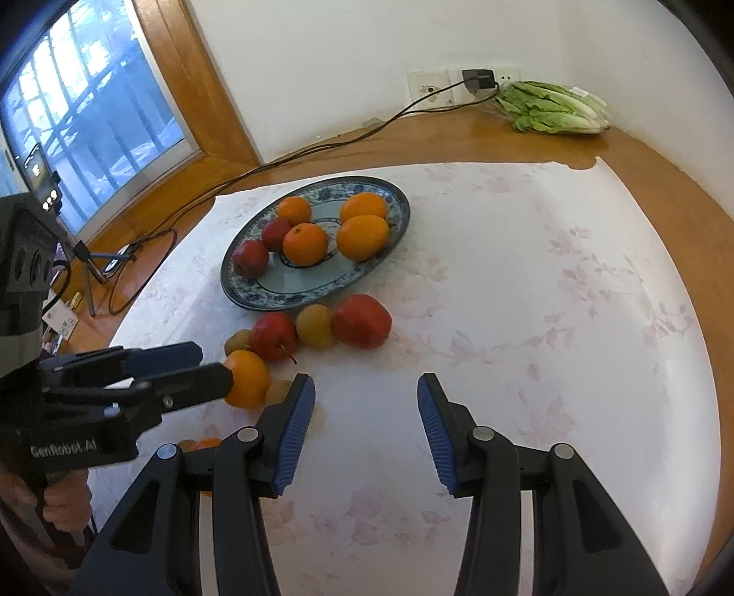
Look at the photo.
camera depth of the surface at (x=526, y=243) ... 7.3in
the surface at (x=405, y=372) depth from viewpoint ... 6.1in
viewer distance to the surface at (x=438, y=92) ... 17.0in
3D dist the surface at (x=405, y=372) to the surface at (x=283, y=231) ... 6.2in
camera depth of the surface at (x=389, y=306) ... 7.3in
camera depth of the surface at (x=555, y=144) ... 11.6in
more remote of the surface at (x=283, y=231) and the surface at (x=557, y=107) ... The surface at (x=557, y=107)
